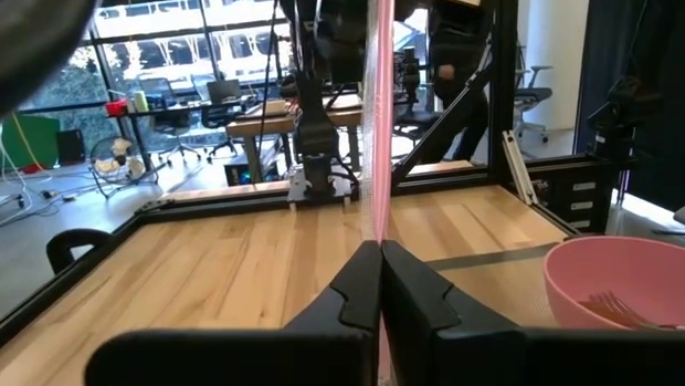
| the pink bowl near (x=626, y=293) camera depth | 0.35 meters |
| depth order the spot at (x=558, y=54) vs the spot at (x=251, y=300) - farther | The spot at (x=558, y=54) |
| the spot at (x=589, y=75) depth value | 2.66 meters |
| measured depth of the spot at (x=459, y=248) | 0.51 meters |
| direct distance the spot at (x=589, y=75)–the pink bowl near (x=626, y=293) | 2.97 meters |
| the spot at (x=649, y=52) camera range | 0.63 meters |
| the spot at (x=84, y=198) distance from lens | 3.94 meters |
